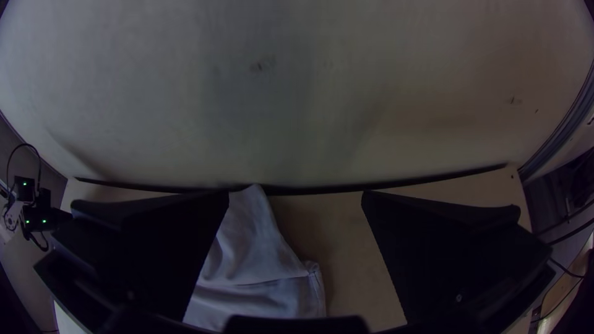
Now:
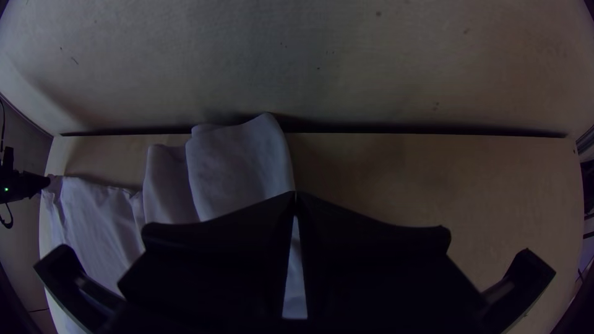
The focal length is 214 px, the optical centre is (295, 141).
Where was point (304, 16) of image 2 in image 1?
[270, 146]
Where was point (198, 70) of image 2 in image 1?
[216, 163]
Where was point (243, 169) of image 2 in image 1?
[245, 217]
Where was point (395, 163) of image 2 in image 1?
[330, 211]
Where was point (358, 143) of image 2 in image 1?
[309, 201]
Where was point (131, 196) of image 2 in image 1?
hidden
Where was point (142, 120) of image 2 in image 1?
[169, 183]
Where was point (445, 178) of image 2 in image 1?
[363, 217]
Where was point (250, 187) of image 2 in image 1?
[249, 227]
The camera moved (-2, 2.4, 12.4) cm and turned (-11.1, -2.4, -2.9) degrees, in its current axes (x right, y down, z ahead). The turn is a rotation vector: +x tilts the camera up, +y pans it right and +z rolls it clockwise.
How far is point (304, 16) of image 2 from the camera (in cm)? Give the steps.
Match in image 1: (270, 146)
Lens distortion: too large to triangulate
Estimated depth ≈ 9.2 cm
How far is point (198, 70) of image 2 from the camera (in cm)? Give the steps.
Match in image 1: (216, 163)
Lens distortion: too large to triangulate
Estimated depth ≈ 13.4 cm
